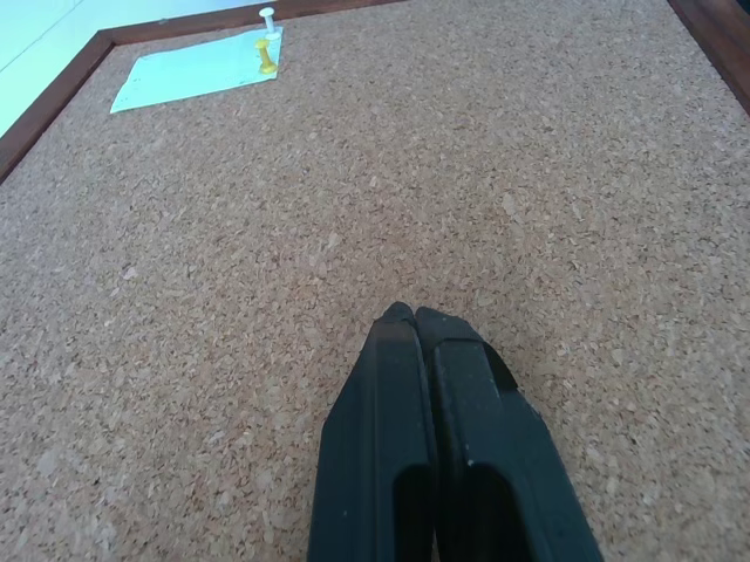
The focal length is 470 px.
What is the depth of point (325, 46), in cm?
20.2
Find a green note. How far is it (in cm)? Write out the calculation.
Pixel: (193, 75)
Opposite edges: (121, 87), (260, 55)
Span in the image = √((260 - 121)² + (87 - 55)²) = 143 px
Physical span ≈ 6.7 cm
Distance from the camera = focal length × physical span / span in the image = 470 × 6.7 / 143 = 22.0 cm
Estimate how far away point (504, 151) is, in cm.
14.0
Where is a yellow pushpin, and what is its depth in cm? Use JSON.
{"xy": [267, 68], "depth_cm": 19.8}
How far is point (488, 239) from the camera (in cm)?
12.1
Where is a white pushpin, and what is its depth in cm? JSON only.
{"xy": [267, 18], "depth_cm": 21.6}
